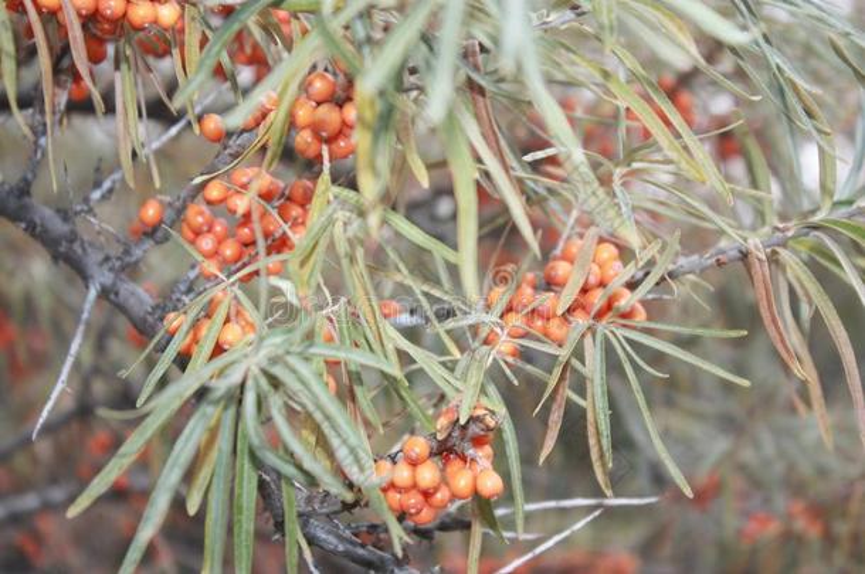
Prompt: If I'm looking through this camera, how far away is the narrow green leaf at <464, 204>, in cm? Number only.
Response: 34.5

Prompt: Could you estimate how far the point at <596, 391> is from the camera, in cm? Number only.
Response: 43.3

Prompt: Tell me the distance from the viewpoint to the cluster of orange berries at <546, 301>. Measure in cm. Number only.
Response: 45.8

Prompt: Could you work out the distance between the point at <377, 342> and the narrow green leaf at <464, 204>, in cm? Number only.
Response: 7.6

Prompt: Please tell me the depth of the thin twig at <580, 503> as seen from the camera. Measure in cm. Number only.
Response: 49.6

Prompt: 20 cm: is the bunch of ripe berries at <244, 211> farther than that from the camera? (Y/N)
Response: Y

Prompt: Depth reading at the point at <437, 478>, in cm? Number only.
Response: 42.0

